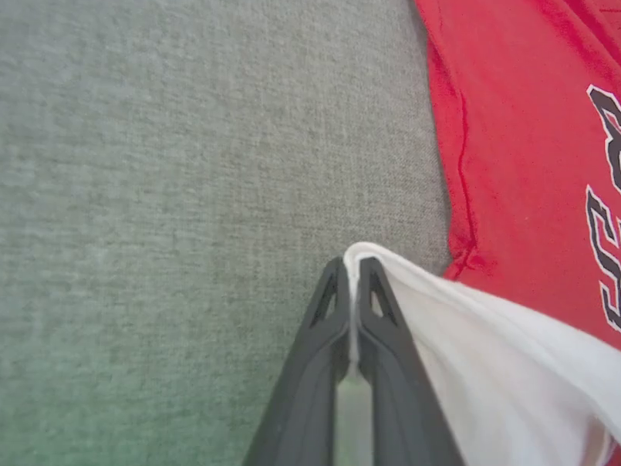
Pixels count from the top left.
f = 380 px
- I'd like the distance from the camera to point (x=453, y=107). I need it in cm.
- About 14.4 centimeters.
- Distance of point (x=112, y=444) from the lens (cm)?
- About 8.8 centimeters.
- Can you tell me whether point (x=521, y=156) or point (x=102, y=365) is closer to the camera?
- Point (x=102, y=365).
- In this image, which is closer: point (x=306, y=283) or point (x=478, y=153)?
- Point (x=306, y=283).
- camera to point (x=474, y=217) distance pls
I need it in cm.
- About 13.1 centimeters.
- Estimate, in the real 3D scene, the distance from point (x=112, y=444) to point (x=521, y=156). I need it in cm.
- About 16.8 centimeters.
